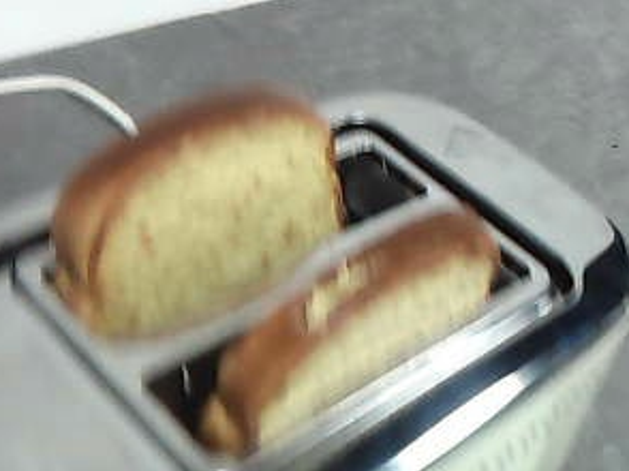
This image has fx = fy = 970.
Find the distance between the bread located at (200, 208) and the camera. 30.7 cm
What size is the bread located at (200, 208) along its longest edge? 10.3 cm
